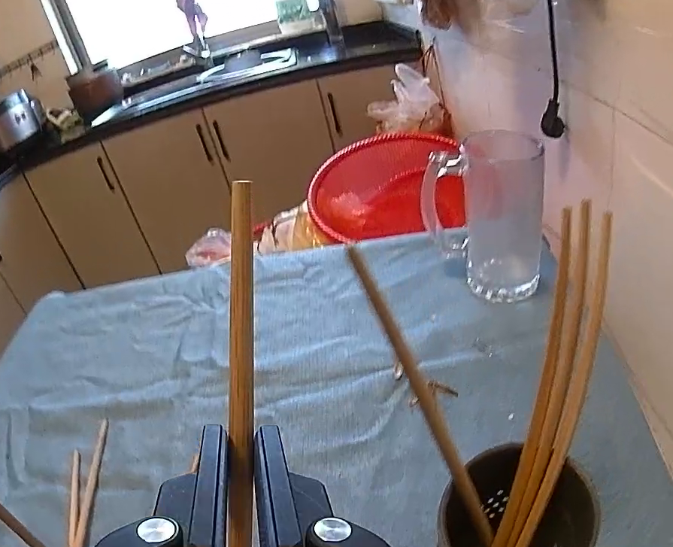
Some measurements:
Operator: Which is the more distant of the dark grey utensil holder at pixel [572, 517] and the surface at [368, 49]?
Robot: That's the surface at [368, 49].
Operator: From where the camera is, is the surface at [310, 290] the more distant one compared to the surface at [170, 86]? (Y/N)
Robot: N
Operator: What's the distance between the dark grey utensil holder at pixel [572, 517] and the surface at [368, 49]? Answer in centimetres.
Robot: Roughly 143.5 centimeters.
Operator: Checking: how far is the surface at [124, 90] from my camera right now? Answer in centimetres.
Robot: Depth: 171.7 centimeters.
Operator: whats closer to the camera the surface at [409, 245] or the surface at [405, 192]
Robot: It's the surface at [409, 245].
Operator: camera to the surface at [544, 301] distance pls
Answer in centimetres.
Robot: I'd estimate 43.7 centimeters.
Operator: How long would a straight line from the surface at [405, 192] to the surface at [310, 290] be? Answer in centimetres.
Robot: Looks like 50.1 centimeters.
